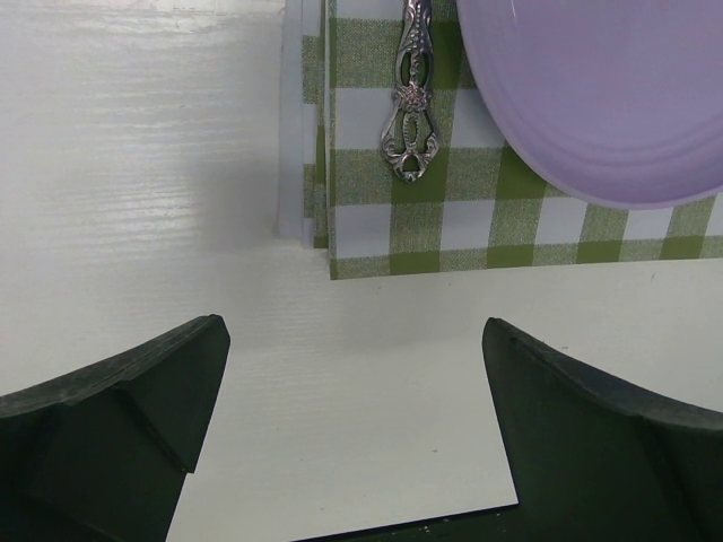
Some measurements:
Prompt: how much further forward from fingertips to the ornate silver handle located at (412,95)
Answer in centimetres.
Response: 8.6

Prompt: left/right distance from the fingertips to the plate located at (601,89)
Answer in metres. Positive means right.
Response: +0.103

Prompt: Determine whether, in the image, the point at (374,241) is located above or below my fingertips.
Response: Above

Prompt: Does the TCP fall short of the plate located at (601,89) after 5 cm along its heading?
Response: Yes

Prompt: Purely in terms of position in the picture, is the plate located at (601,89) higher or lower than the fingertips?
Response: Higher

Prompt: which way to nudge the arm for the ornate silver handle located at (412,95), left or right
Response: right

